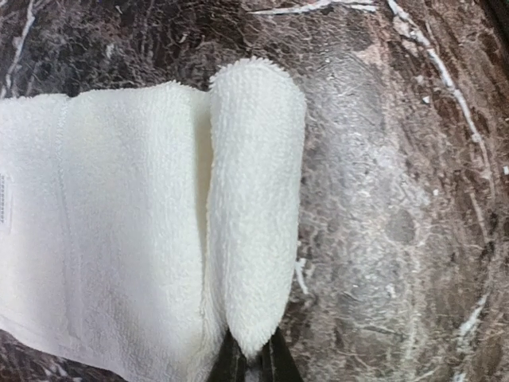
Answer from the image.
Centering the claw on the towel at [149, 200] means moving it 3.7 cm to the left and 4.7 cm up.
Depth-wise, along the approach, the towel lies in front of the fingers by 1.9 cm.
